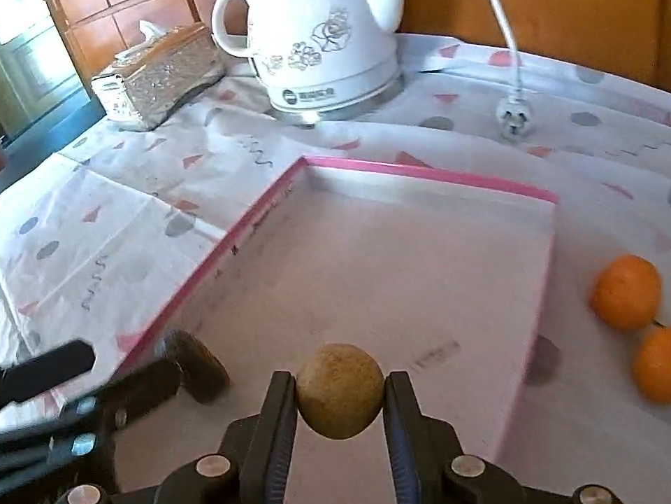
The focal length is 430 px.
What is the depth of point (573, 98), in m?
0.35
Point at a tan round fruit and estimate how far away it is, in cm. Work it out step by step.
Pixel: (342, 379)
Edges: (309, 425), (370, 356)
Size in pixels = √((370 − 309)² + (425 − 356)²) = 92 px
Real size ≈ 2.5 cm
Depth = focal length × real size / size in pixels = 430 × 2.5 / 92 = 11.7 cm
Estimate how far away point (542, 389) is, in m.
0.19
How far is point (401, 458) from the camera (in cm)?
8.9
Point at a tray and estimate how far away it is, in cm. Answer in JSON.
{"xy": [423, 268], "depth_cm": 25.1}
